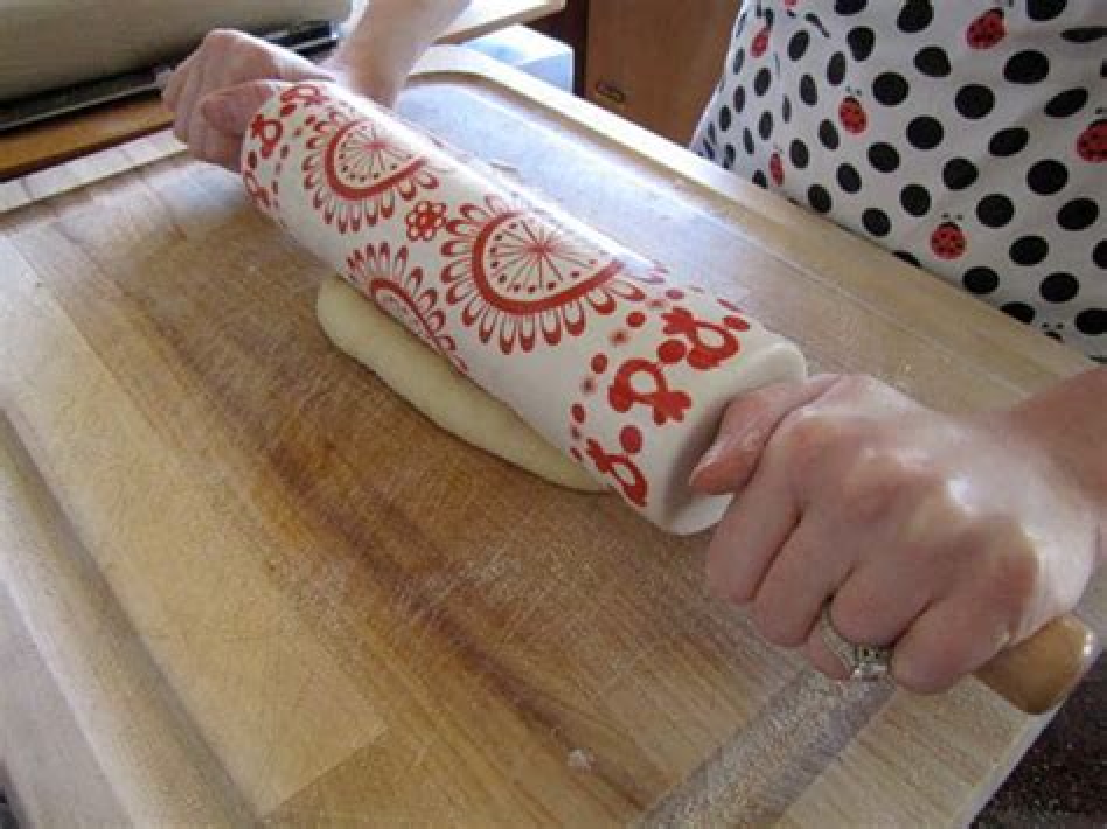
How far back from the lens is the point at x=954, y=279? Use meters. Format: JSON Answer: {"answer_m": 0.531}
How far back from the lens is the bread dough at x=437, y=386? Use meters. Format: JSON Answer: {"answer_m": 0.475}
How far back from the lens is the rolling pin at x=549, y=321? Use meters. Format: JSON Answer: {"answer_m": 0.420}
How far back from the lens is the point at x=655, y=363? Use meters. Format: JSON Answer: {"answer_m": 0.397}
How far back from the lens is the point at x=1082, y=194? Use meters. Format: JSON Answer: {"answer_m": 0.480}
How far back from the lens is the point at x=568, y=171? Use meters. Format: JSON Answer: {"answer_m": 0.584}
